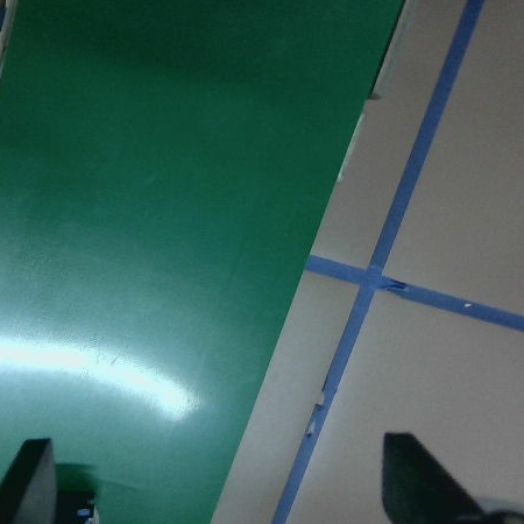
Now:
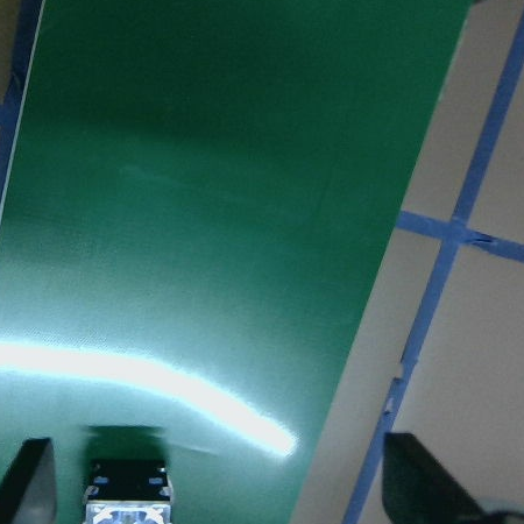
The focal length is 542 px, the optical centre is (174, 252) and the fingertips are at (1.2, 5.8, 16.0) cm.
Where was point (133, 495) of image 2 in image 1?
out of view
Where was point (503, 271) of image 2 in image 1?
[415, 314]
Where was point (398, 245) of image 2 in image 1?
[320, 289]
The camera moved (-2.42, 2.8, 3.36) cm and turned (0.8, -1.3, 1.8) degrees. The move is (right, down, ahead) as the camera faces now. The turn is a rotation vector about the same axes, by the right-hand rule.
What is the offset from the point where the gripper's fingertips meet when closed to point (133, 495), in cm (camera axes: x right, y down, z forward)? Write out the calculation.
In image 1: out of view, so can't triangulate
Estimated depth ≈ 21.9 cm
Right of the camera = (x − centre x) × depth ÷ focal length = (133 − 174) × 21.9 ÷ 542 = -1.7 cm
Down from the camera = (y − centre y) × depth ÷ focal length = (495 − 252) × 21.9 ÷ 542 = 9.8 cm
From the fingertips = (right, down, depth) − fingertips = (-1.7, 9.8, 21.9) − (1.2, 5.8, 16.0) = (-2.9, 4.0, 5.9) cm
Between the fingers? no
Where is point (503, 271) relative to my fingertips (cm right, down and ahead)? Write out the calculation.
In image 1: (415, 314)
Lens distortion: small
Without the rotation = (415, 314) rotated by (-0.8, 1.3, -1.8) degrees = (432, 314)
Parallax in x = 432 − 503 = -71 px
Pixels from centre = 432 − 174 = 258 px
Depth = (focal length × move right − pixels from centre × move ahead) ÷ parallax = (542 × (-2.42) − 258 × 3.36) ÷ (-71) = (-1311.64 − 866.88) ÷ (-71) = -2178.52 ÷ (-71) = 30.7 cm
Right of the camera = (x − centre x) × depth ÷ focal length = (503 − 174) × 30.7 ÷ 542 = 18.6 cm
Down from the camera = (y − centre y) × depth ÷ focal length = (271 − 252) × 30.7 ÷ 542 = 1.1 cm
From the fingertips = (right, down, depth) − fingertips = (18.6, 1.1, 30.7) − (1.2, 5.8, 16.0) = (17.4, -4.7, 14.7) cm
Between the fingers? no
